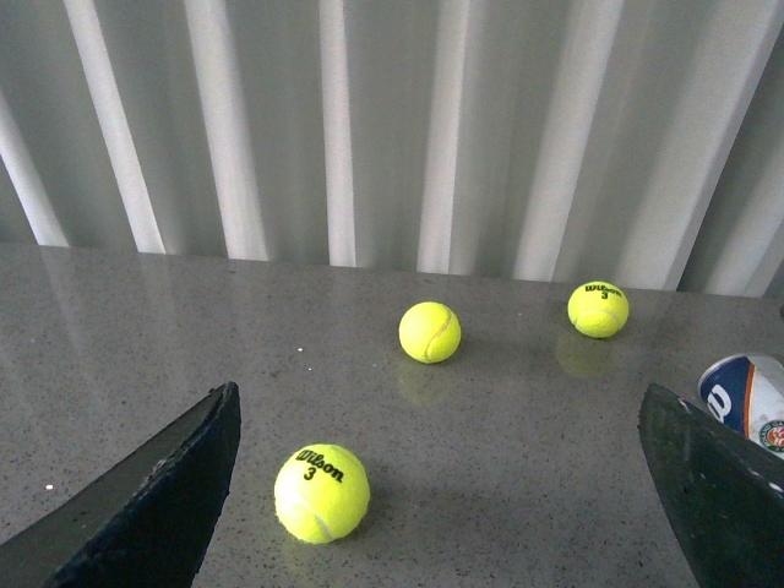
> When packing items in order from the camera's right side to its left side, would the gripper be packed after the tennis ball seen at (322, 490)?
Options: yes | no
no
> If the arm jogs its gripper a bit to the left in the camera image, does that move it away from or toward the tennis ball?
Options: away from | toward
toward
